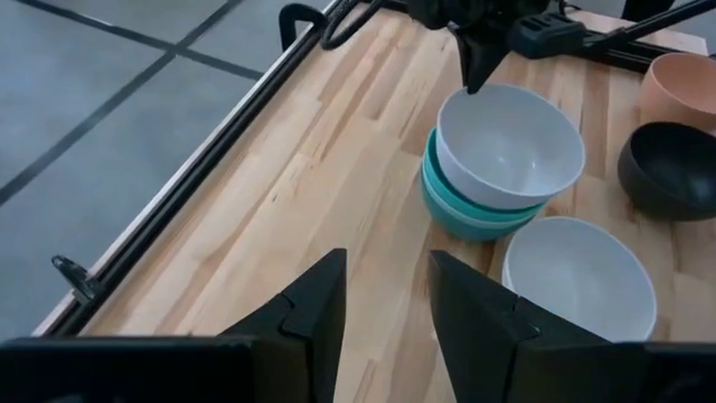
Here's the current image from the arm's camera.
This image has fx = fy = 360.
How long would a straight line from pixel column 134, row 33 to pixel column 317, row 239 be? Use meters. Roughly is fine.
About 2.42 m
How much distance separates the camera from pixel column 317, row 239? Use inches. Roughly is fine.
About 19 in
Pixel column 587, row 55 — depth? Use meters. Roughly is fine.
About 0.70 m
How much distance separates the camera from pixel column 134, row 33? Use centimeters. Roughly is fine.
About 219 cm
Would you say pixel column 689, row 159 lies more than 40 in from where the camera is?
No
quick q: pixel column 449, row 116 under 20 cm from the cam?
No
